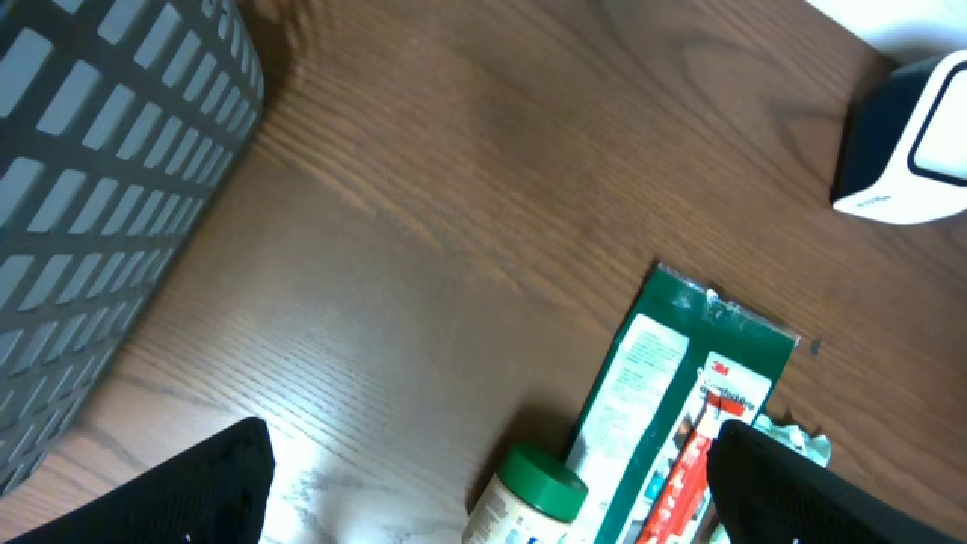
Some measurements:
**In the image, to move the round green plastic lid to the glossy green plastic packet, is the direction down or up?**
up

**Which sideways direction should the gripper take to line up with the glossy green plastic packet?**
right

**In the camera view, which way is the round green plastic lid from the glossy green plastic packet: left or right?**
left

